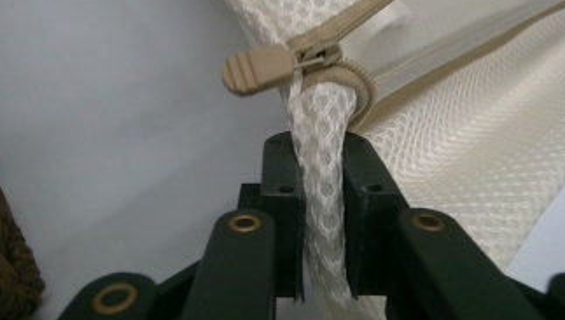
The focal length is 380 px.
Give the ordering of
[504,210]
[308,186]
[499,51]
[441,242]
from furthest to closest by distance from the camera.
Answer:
[499,51]
[504,210]
[308,186]
[441,242]

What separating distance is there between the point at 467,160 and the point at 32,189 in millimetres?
154

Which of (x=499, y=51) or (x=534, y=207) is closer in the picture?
(x=534, y=207)

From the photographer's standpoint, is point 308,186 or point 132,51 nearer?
point 308,186

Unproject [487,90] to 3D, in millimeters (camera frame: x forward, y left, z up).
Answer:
(177, -95, 33)

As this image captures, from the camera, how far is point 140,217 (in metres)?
0.117

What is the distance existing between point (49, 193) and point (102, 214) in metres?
0.018

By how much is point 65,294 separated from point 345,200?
8.2 centimetres

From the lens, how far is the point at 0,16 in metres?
0.146

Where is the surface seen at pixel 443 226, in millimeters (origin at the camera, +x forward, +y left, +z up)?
(69, -29, -12)

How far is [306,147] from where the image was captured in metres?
0.091

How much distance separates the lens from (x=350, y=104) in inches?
3.60

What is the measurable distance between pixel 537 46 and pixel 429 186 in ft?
0.418

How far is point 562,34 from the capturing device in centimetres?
20.5

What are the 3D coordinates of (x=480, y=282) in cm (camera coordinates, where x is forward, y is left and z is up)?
(5.7, -2.9, -1.8)

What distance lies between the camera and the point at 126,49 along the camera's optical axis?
0.146 metres

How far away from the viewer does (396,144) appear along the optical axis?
0.138m

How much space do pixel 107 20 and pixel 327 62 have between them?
0.109 meters

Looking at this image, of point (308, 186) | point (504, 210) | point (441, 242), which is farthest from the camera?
point (504, 210)

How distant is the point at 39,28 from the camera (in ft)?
0.475

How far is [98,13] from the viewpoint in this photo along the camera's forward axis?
0.499ft
